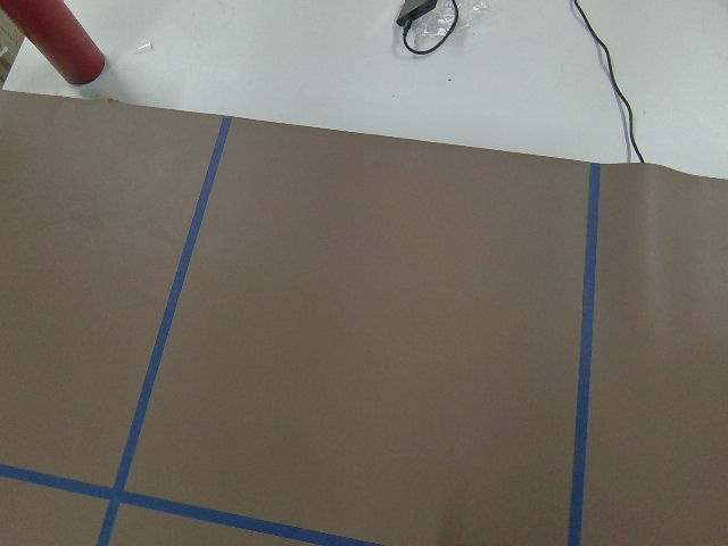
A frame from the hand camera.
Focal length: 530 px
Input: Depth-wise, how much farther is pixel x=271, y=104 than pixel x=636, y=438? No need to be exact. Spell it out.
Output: twenty-five centimetres
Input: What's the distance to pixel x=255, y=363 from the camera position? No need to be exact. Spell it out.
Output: fifty-one centimetres
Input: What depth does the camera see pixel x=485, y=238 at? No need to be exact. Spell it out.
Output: fifty-three centimetres
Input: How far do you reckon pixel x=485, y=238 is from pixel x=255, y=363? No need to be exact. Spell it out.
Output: twenty-six centimetres
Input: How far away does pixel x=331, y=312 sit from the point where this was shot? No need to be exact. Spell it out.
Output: fifty-two centimetres
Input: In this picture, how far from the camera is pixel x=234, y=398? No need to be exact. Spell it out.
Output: fifty centimetres
